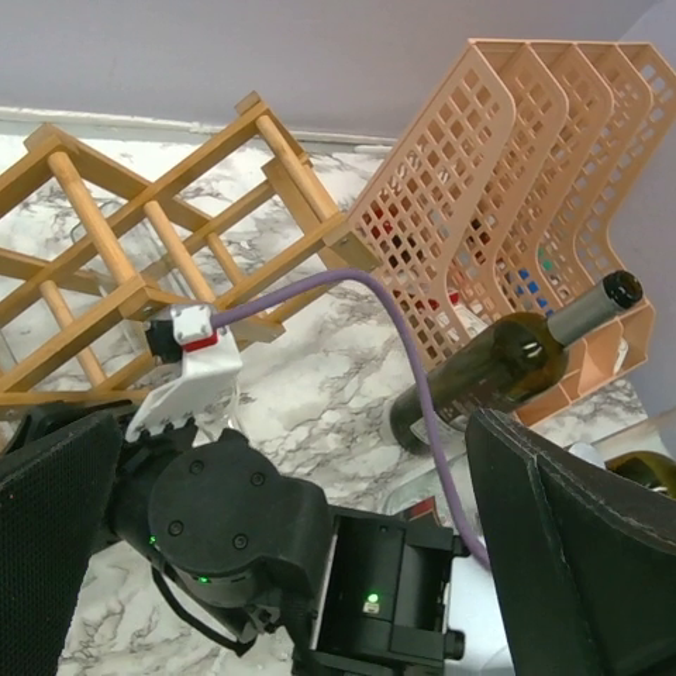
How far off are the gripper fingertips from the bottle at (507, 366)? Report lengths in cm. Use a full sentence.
The bottle at (507, 366) lies roughly 38.6 cm from the fingertips.
